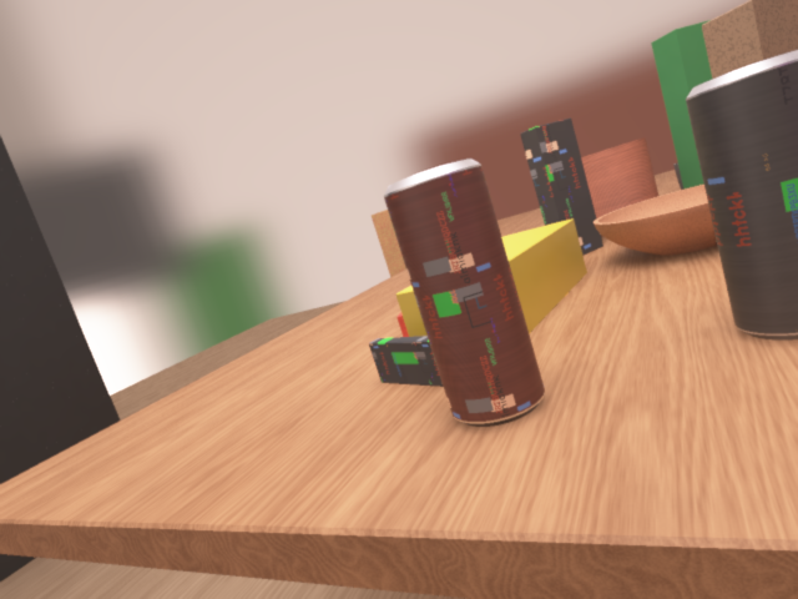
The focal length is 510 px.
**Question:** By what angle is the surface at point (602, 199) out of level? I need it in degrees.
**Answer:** roughly 90°

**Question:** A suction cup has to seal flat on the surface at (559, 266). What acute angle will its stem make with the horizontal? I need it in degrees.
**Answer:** roughly 0°

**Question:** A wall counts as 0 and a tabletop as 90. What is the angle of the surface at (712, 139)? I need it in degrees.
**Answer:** roughly 0°

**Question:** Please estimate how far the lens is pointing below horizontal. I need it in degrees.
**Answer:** roughly 9°

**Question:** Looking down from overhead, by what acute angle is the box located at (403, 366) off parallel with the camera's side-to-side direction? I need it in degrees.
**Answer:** roughly 48°

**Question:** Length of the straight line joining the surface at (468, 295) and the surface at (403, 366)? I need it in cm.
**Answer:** roughly 13.4 cm

